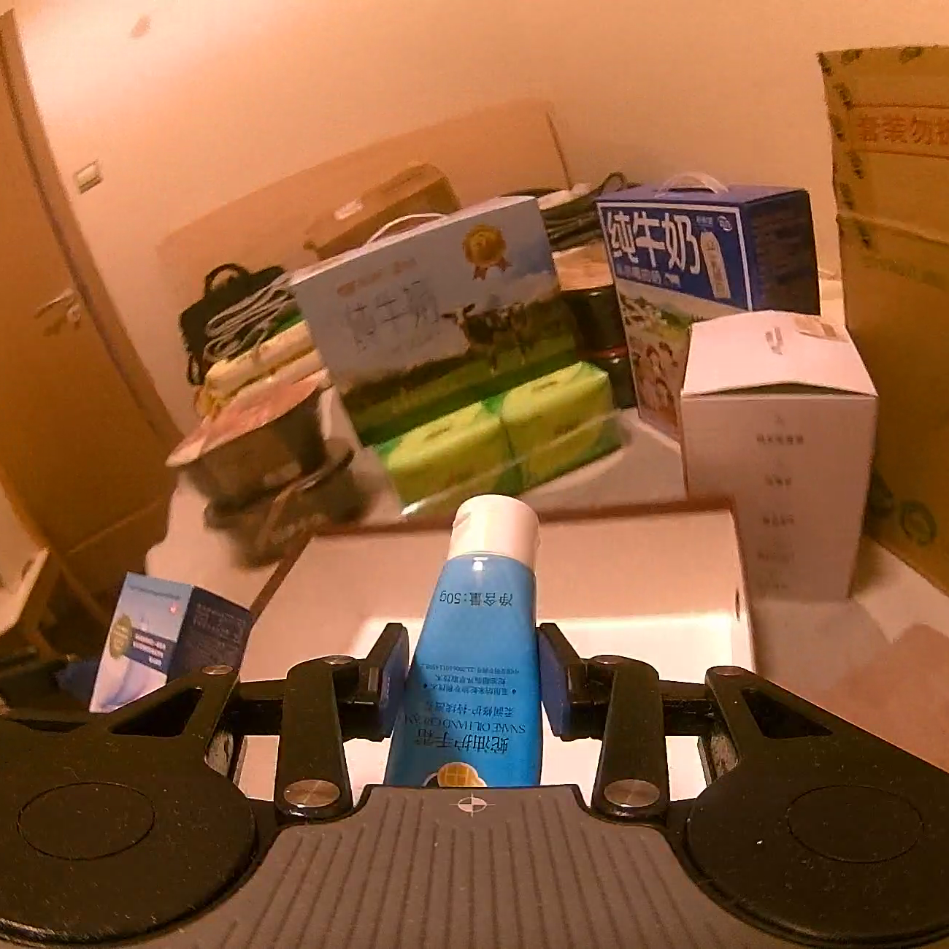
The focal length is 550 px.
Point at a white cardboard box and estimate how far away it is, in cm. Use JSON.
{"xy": [778, 390], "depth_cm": 29.3}
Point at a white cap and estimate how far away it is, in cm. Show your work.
Pixel: (490, 522)
Endpoints: (453, 524), (537, 535)
Size in pixels = √((537 - 453)² + (535 - 524)²) = 85 px
True size ≈ 2.5 cm
Depth = focal length · true size / size in pixels = 550 · 2.5 / 85 = 16.2 cm
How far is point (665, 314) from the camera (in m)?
0.505
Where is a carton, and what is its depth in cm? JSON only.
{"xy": [693, 255], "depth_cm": 41.7}
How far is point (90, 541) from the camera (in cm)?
166.4
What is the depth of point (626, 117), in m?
1.209
